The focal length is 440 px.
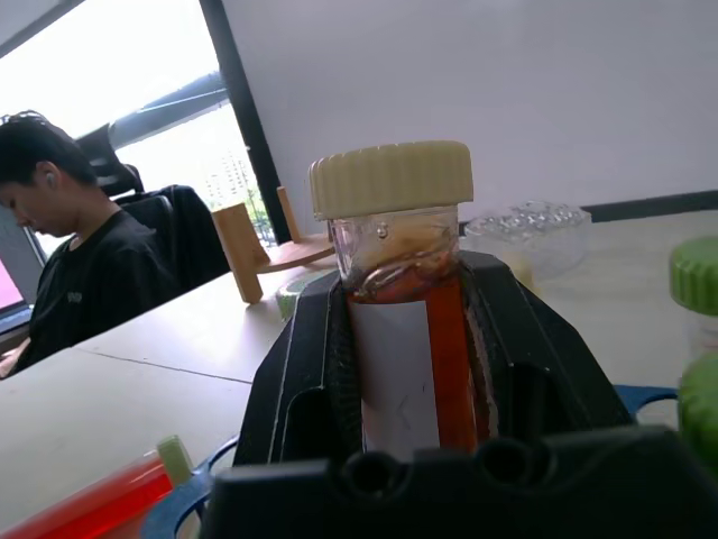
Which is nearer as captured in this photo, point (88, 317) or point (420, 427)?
point (420, 427)

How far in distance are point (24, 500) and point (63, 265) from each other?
872 mm

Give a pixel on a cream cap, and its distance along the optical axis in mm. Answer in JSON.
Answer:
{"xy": [393, 180], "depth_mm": 78}

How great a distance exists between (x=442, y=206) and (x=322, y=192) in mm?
23

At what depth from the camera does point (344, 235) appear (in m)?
0.087

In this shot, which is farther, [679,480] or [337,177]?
[337,177]

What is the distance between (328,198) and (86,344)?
0.686 meters

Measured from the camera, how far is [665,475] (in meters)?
0.049

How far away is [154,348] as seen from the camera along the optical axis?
554 mm

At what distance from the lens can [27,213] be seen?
972 millimetres

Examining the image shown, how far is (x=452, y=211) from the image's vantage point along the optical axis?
0.086 m

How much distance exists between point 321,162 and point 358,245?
0.017 meters

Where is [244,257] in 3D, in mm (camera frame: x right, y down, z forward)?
(-157, -17, 637)

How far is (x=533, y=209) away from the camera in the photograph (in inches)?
18.18

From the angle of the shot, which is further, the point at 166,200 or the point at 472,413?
the point at 166,200

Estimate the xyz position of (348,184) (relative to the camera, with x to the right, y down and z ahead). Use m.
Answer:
(-0.001, -0.015, 0.080)

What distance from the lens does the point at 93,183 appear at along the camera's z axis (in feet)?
3.404

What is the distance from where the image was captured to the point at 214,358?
0.475 meters
